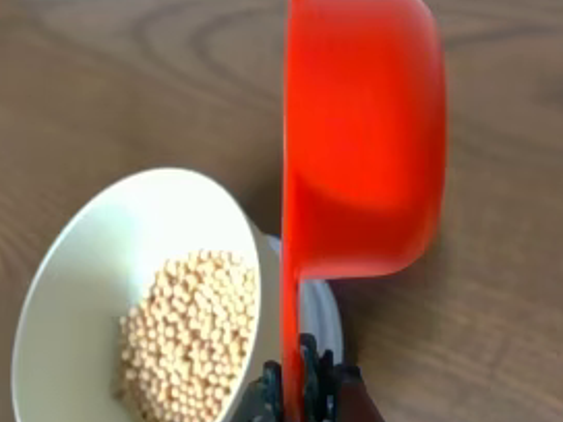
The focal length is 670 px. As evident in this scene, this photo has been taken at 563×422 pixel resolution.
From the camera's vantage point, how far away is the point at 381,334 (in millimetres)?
375

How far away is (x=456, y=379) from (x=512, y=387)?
28 mm

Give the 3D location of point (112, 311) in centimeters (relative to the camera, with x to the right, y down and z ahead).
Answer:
(-10.4, 6.2, 41.6)

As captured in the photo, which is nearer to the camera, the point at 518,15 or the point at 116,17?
the point at 518,15

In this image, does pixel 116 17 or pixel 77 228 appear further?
pixel 116 17

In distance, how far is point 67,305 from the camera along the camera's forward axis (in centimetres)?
40.1

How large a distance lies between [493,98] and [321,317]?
6.37 inches

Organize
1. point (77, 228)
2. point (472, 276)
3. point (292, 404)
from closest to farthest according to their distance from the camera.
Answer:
point (292, 404) < point (472, 276) < point (77, 228)

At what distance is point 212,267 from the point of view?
0.399 m

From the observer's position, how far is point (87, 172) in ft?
1.878

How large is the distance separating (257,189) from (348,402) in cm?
38.5

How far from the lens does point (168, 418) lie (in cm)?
37.5

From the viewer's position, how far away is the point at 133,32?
0.613m

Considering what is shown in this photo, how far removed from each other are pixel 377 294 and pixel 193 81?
0.825 feet

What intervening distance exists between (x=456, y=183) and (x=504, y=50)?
0.285ft

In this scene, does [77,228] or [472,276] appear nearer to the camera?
[472,276]

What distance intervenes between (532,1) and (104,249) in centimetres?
29.8

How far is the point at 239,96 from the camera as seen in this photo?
506 mm

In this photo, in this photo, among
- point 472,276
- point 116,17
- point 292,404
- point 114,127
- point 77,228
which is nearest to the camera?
point 292,404

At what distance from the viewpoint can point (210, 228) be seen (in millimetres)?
390

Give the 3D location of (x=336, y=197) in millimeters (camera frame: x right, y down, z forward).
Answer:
(8, -2, 101)

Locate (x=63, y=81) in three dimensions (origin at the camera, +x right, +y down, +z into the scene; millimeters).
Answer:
(-211, -125, 645)

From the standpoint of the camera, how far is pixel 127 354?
1.325ft
